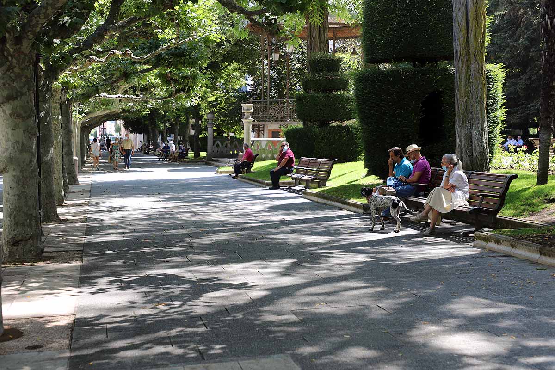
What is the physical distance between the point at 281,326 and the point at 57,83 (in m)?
12.9

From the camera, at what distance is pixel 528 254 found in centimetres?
866

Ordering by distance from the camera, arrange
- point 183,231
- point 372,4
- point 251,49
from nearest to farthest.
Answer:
point 183,231 < point 372,4 < point 251,49

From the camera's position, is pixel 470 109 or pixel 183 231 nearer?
pixel 183 231

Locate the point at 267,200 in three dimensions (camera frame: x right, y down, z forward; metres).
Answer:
(-0.26, 0.41, 17.78)

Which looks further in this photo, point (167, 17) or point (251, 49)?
point (251, 49)

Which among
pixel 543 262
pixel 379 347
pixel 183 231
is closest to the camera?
pixel 379 347

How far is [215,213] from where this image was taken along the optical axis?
48.2 feet

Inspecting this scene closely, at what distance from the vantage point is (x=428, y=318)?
5898 mm

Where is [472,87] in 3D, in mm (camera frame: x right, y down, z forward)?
(4085, -2040, 14062)

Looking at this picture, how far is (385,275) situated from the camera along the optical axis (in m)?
7.86

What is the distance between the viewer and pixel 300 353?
500 centimetres

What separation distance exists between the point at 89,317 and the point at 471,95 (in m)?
10.3

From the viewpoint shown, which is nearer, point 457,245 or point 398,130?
point 457,245

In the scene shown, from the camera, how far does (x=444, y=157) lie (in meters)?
11.1

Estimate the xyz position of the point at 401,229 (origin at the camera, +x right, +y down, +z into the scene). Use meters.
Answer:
(2.18, 0.78, 11.84)

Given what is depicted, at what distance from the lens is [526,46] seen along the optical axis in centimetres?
3919

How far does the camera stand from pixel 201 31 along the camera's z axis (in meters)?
18.0

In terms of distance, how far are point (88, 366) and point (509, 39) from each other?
39.6 meters

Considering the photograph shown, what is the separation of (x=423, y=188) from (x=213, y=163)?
94.7ft

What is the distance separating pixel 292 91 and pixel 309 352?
1709 inches

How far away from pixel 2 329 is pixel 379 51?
1326 cm

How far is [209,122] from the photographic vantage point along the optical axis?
4506cm
